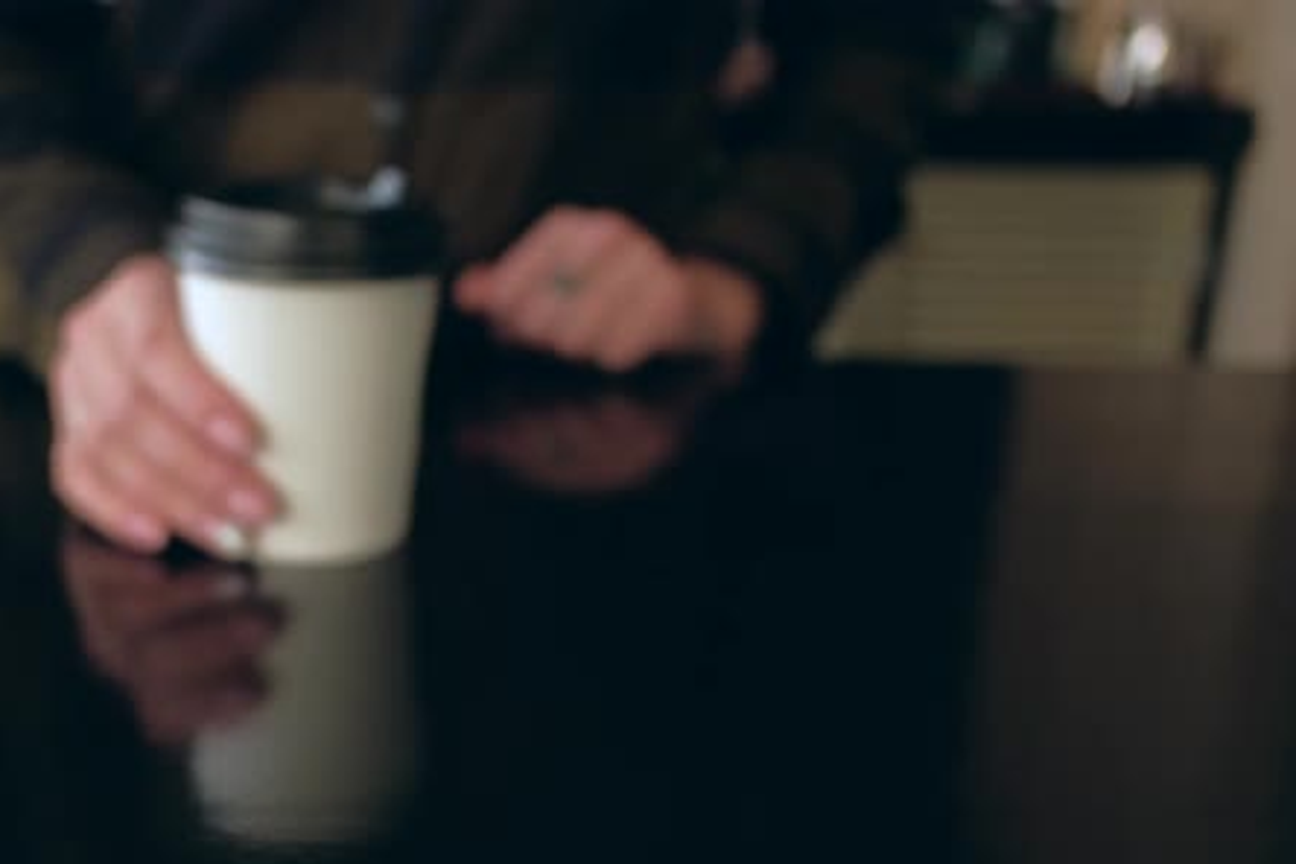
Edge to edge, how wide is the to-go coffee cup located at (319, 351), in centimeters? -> Just about 7.4 centimeters.
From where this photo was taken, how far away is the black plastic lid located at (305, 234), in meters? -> Approximately 0.728 meters.
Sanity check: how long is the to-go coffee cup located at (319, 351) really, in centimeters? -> That's around 12.7 centimeters.
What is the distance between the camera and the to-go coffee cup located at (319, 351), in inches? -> 29.8 inches, roughly.
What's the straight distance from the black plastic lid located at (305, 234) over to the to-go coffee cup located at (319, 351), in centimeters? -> Roughly 4.6 centimeters in a straight line.
